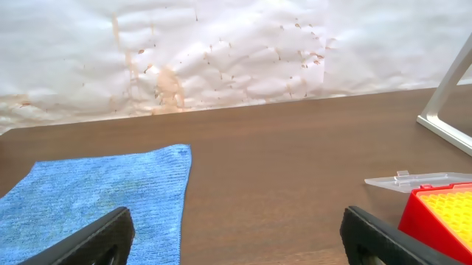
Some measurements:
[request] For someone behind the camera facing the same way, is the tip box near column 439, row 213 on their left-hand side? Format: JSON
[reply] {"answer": "no"}
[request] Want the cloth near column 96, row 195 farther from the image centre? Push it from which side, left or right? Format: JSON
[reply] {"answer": "right"}
